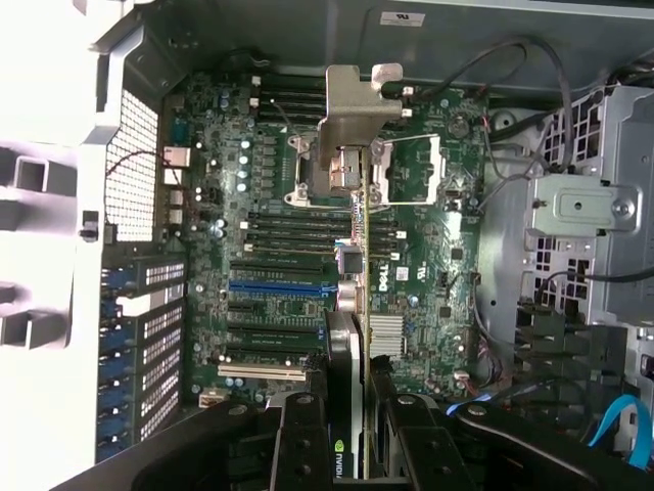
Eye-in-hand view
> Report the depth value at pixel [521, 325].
34.8 centimetres.
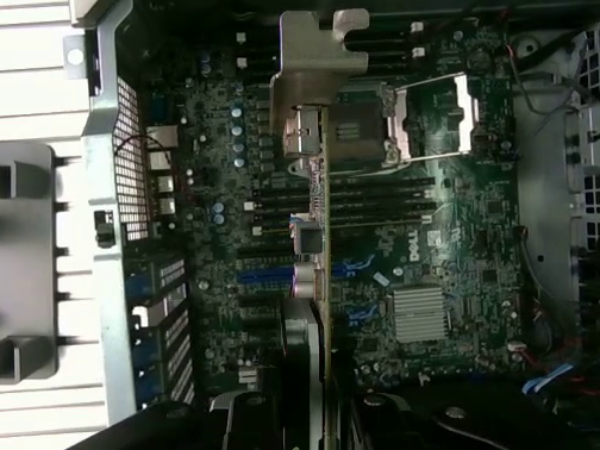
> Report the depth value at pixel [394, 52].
39.1 centimetres.
